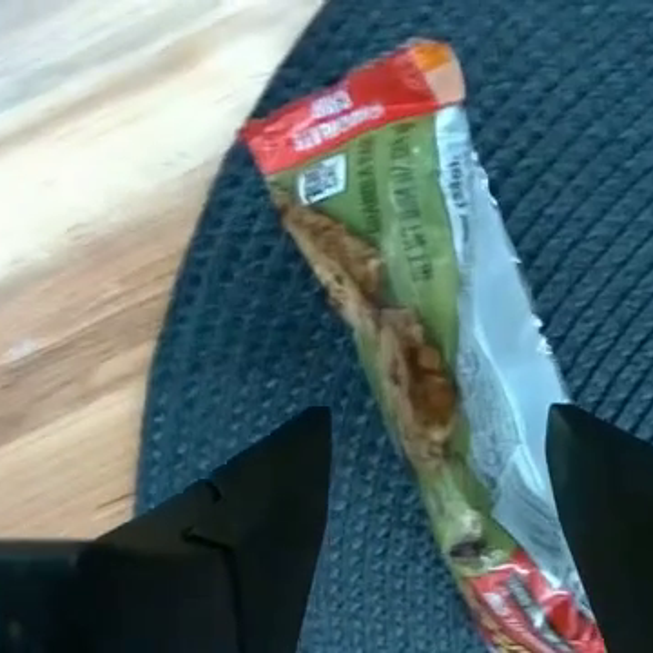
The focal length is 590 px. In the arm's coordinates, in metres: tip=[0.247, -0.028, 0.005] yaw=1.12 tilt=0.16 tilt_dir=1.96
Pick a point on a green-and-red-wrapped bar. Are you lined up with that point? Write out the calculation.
Green-and-red-wrapped bar: pixel (405, 311)
Going straight down, the gripper lands at: (445, 434)
Gap right in the image ~ -0.008 m
Gap up in the image ~ 0.023 m
Image right, in the arm's axes = (cos(yaw), sin(yaw)) = (cos(1.12), sin(1.12)) = (0.436, 0.900)
Image up, in the arm's axes = (-sin(yaw), cos(yaw)) = (-0.900, 0.436)
Move = gap right * image right + gap up * image up = -0.008 * (0.436, 0.900) + 0.023 * (-0.900, 0.436) = (-0.024, 0.003) m
New position = tip + move = (0.247, -0.028) + (-0.024, 0.003) = (0.223, -0.025) m
Distance to move = sqrt((-0.024)**2 + 0.003**2) = 0.024 m
Lined up (within 0.02 m)? 0.024 >= 0.02, so no
